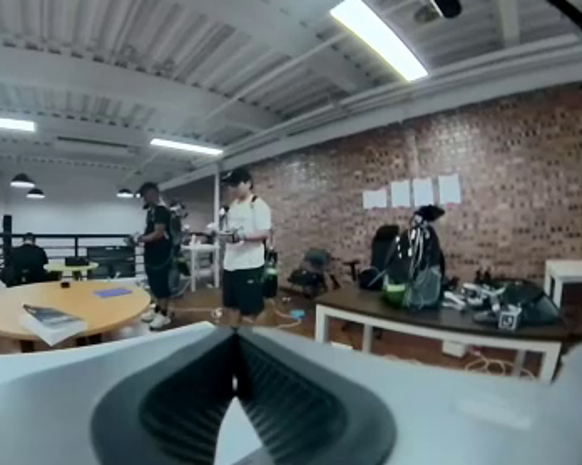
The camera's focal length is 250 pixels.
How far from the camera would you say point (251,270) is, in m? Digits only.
1.90
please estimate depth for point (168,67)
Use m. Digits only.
1.97
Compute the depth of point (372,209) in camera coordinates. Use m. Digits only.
2.85
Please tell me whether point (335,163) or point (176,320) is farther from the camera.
point (335,163)
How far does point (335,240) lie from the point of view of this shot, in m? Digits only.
3.15
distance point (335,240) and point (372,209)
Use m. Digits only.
0.58
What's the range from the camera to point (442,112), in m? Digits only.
2.31
